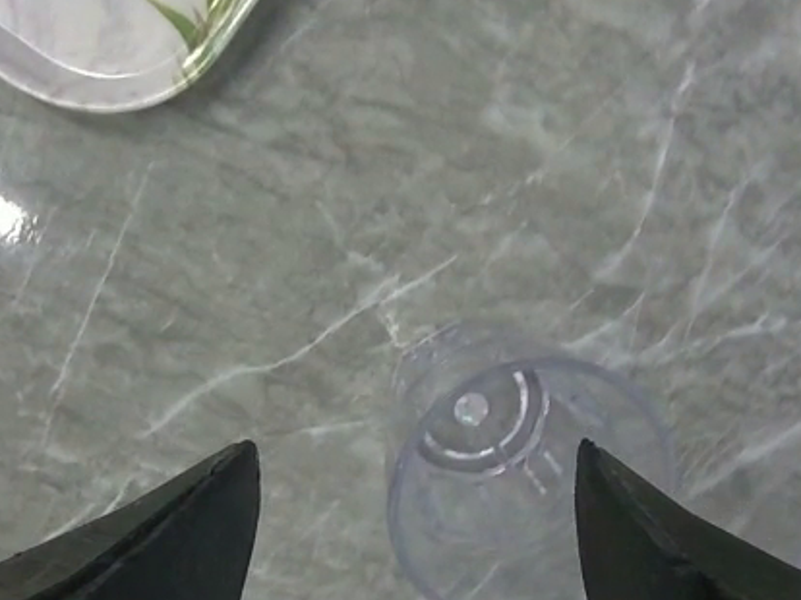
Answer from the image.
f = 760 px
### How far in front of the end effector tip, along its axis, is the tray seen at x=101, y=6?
15.3 centimeters

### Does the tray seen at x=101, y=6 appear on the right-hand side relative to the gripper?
nope

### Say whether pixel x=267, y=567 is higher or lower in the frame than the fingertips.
lower

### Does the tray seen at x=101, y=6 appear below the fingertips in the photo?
nope

